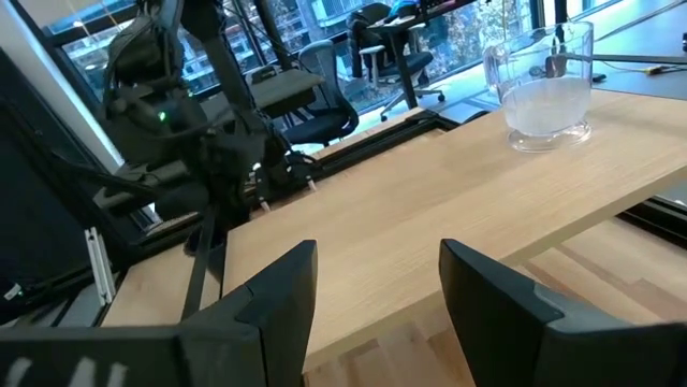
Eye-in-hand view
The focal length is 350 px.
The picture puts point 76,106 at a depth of 2.90 m.
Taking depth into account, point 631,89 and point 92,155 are 4.14 m apart.
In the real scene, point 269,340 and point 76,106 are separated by 3.73 m, point to point.
